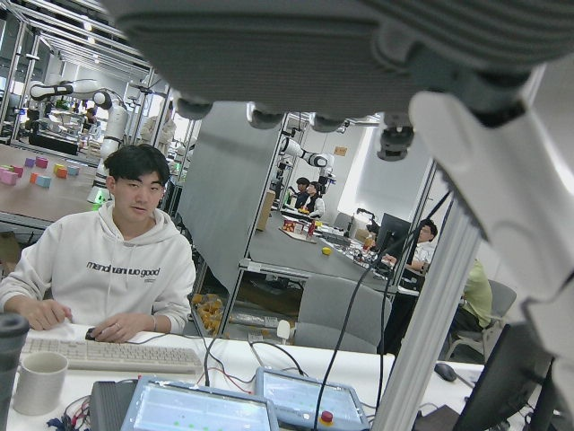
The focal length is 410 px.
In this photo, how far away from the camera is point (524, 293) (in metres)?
0.133

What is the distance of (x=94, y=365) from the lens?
89.4 centimetres

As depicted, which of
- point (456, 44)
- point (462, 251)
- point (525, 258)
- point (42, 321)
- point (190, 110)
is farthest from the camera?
point (42, 321)

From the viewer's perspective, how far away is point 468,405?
86.5cm

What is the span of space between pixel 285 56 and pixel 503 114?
0.049 metres

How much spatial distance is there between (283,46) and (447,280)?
2.101ft

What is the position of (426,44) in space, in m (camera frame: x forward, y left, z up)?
(0.082, -0.027, 0.033)

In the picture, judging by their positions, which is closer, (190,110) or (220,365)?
(190,110)

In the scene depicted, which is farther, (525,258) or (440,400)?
(440,400)

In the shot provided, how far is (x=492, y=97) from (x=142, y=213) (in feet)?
4.076

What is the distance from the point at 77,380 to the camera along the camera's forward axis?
2.777 ft

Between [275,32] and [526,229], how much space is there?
2.85 inches

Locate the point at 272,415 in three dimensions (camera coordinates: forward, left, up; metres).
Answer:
(0.811, 0.032, -0.394)

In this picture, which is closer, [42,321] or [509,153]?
[509,153]

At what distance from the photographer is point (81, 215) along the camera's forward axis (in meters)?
1.213

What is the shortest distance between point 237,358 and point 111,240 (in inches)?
19.49

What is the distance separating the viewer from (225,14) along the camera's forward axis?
0.304ft

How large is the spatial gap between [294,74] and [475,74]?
4.1cm

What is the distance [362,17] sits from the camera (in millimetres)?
85

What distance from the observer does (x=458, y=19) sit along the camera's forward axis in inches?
2.89

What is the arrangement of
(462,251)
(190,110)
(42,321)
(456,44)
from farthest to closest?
(42,321)
(462,251)
(190,110)
(456,44)

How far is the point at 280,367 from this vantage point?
1.096m

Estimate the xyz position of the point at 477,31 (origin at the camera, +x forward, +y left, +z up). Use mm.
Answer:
(74, -34, 33)
